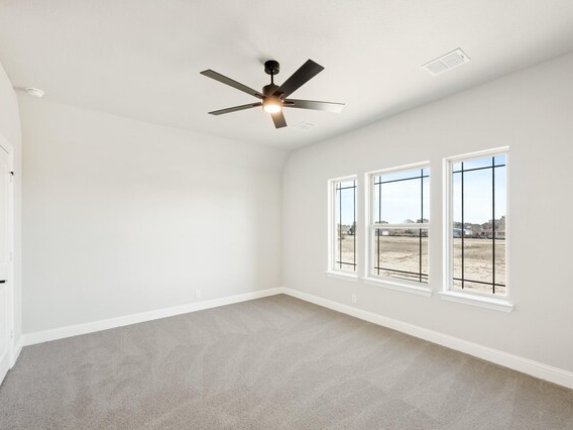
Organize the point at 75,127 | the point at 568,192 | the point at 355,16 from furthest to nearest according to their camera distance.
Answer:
the point at 75,127 → the point at 568,192 → the point at 355,16

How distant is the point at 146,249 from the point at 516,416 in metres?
4.57

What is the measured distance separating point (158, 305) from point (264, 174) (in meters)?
2.99

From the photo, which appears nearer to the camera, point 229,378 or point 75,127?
point 229,378

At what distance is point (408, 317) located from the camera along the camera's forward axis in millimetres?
3739

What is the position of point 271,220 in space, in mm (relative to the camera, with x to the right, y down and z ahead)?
(-293, 115, 5943)

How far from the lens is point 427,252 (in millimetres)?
3764

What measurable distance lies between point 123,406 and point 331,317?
2869 mm

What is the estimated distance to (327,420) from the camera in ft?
7.09

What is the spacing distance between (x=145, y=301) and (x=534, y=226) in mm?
4905

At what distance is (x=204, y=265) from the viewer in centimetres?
501

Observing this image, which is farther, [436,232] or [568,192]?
[436,232]

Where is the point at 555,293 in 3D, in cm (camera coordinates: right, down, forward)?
(242, 71, 257)

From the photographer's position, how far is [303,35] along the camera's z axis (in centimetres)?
228

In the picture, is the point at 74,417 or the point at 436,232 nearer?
the point at 74,417

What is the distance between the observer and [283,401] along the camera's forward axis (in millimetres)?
2399

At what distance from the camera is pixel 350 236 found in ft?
16.0

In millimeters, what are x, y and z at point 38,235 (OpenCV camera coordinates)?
(-3035, 255, 3655)

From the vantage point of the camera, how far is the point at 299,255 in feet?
18.5

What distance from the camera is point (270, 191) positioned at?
594 centimetres

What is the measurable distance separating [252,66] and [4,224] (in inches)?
113

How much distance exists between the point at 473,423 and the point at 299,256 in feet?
12.4

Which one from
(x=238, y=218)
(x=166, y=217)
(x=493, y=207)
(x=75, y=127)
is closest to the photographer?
(x=493, y=207)
